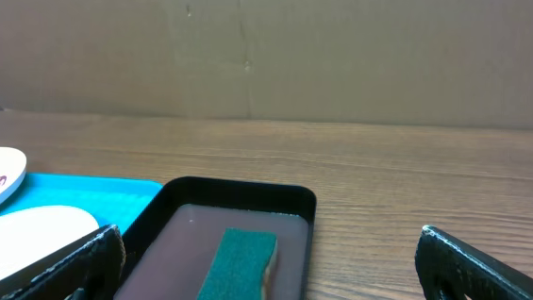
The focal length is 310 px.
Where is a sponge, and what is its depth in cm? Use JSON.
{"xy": [236, 281], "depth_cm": 25.6}
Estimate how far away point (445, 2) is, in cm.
48.6
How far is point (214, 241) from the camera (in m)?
0.34
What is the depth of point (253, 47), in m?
0.58
